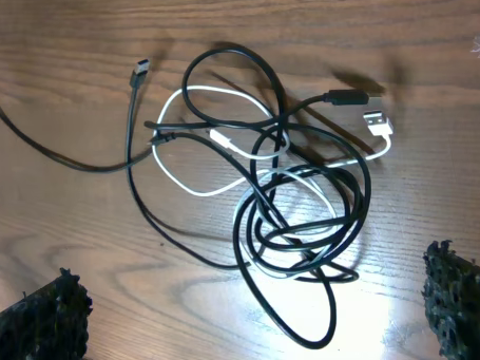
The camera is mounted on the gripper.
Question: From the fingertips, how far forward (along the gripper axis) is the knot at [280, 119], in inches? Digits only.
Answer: 8.6

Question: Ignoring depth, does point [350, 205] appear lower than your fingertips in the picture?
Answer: nope

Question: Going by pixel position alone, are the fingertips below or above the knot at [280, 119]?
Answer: below

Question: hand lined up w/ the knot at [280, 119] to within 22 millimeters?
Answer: nope

